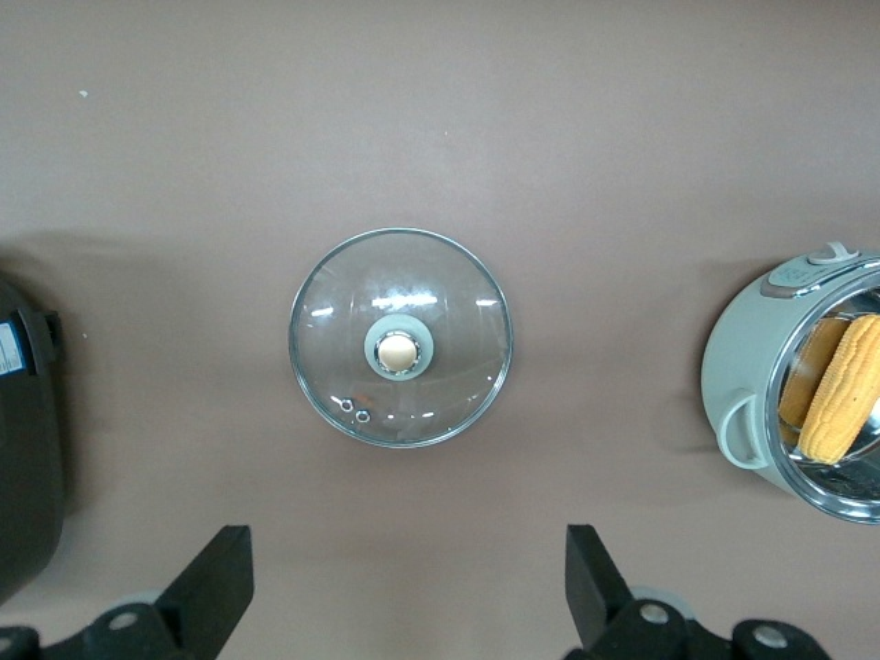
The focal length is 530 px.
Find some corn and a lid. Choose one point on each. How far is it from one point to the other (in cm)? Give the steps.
Corn: at (839, 391), depth ≈ 49.4 cm
Lid: at (400, 340), depth ≈ 51.8 cm
Gap across the image ≈ 41.4 cm
Depth gap = 51.8 - 49.4 = 2.4 cm
Distance = √(gap across the image² + depth gap²) = √(41.4² + 2.4²) = 41.5 cm
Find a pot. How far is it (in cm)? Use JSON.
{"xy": [750, 378], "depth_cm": 50.0}
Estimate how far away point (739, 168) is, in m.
0.554
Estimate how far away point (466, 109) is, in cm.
53.7
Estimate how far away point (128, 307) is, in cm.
56.2
